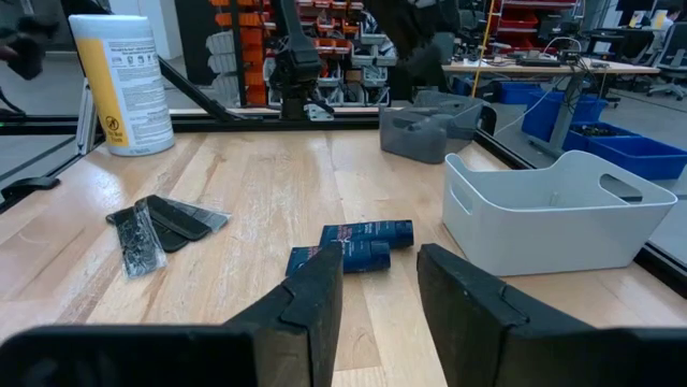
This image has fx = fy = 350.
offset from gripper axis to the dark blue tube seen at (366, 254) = 0.9 centimetres right, then 11.4 centimetres down
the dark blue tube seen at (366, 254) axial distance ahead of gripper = 19.7 centimetres
